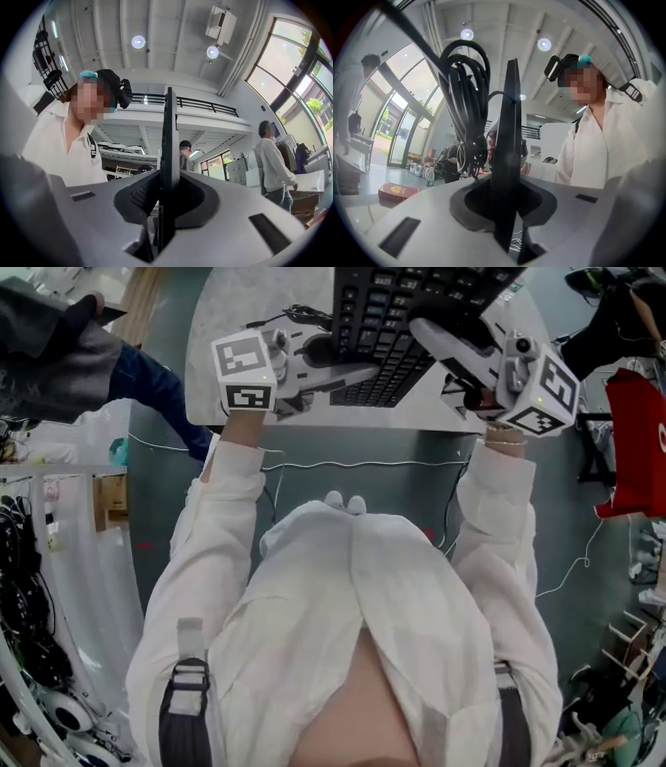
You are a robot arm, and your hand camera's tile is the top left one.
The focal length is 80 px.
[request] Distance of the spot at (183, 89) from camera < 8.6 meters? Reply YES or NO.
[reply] YES
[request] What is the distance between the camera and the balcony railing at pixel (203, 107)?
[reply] 277.7 centimeters, roughly.
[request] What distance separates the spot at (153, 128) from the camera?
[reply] Around 262.9 centimeters.
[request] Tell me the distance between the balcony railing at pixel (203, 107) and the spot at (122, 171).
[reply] Estimated: 686.5 centimeters.
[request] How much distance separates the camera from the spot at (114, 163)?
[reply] Looks like 555.6 centimeters.
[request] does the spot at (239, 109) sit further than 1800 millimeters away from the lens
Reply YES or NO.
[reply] YES
